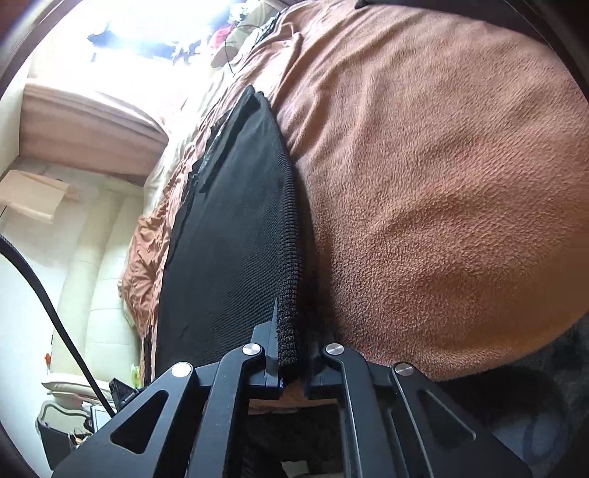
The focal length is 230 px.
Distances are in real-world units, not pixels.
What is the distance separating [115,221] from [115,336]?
964 millimetres

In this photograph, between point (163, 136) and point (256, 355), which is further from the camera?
point (163, 136)

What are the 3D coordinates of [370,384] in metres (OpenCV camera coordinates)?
(0.025, 0.043, 0.065)

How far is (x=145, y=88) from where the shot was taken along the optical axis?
4.331ft

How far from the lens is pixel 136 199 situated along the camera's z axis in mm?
1781

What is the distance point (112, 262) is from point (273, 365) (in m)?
1.776

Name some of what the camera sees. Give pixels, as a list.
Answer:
- black cable [48, 301]
- curtain [88, 132]
- window glare [154, 26]
- fleece blanket [441, 183]

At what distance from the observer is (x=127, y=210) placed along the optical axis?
165.9 cm

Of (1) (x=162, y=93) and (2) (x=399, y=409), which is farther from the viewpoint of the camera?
(1) (x=162, y=93)

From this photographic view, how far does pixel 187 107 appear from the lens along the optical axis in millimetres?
1456

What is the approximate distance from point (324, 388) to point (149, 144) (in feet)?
6.450

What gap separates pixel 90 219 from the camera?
1.375 m

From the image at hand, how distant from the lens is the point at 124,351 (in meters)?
1.050

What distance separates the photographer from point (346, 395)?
0.202 feet

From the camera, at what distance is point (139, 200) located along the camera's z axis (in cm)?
179.2

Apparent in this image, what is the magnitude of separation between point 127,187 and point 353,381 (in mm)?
2321

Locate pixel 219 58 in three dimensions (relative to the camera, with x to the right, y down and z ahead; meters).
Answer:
(-0.527, -1.400, 1.225)

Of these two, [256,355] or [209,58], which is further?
[209,58]
